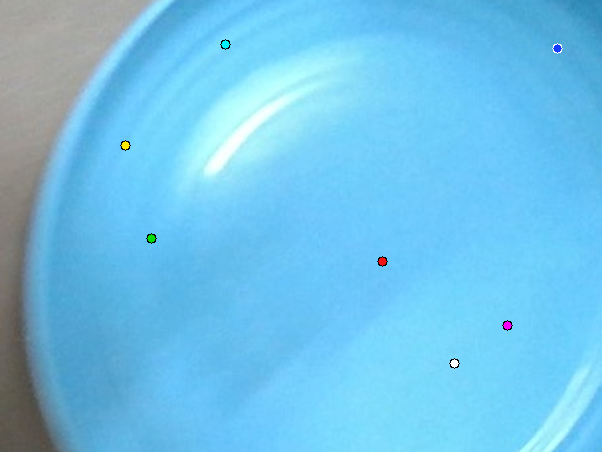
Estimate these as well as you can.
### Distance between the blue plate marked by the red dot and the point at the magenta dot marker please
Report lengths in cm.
4.5 cm

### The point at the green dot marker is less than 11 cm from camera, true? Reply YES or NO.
NO

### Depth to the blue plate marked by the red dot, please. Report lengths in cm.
22.7 cm

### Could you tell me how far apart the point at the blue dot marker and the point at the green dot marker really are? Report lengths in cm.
12.4 cm

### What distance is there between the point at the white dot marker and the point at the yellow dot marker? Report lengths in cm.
11.7 cm

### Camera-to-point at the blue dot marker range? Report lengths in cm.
22.7 cm

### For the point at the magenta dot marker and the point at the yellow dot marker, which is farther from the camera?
the point at the magenta dot marker

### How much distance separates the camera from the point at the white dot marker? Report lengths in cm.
23.6 cm

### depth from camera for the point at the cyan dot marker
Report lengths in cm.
20.2 cm

